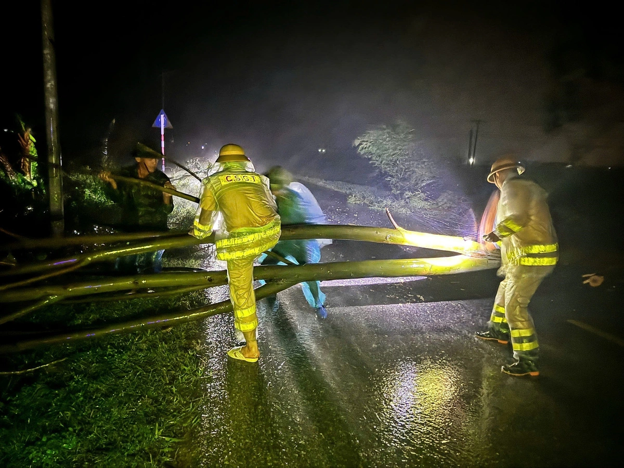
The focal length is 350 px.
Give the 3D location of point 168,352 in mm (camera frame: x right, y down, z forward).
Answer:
(-1439, 1188, 3564)

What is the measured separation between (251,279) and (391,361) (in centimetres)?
162

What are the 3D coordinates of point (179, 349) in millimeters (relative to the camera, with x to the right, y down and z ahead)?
(-1370, 1193, 3676)

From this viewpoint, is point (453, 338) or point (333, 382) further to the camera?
point (453, 338)

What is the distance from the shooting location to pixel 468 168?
70.3 feet

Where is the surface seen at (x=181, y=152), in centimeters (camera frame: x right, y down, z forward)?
(-867, -545, 2362)

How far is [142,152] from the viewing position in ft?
13.5

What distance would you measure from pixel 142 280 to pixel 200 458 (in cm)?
182

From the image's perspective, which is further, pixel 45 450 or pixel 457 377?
pixel 457 377

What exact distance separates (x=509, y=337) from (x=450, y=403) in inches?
59.0

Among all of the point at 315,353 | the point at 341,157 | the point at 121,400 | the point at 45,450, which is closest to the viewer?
the point at 45,450

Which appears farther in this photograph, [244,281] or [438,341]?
[438,341]

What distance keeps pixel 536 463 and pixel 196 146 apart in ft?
91.8

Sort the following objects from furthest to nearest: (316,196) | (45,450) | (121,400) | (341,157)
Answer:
(341,157) → (316,196) → (121,400) → (45,450)

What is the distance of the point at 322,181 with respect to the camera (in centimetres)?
2478

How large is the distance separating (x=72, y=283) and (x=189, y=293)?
1975mm

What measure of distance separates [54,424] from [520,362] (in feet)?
12.8

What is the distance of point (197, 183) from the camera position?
17.2 m

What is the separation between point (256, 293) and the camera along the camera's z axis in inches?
158

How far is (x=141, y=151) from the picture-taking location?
13.5 ft

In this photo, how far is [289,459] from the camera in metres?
2.35

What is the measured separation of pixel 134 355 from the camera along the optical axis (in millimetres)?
3479

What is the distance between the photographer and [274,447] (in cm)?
245
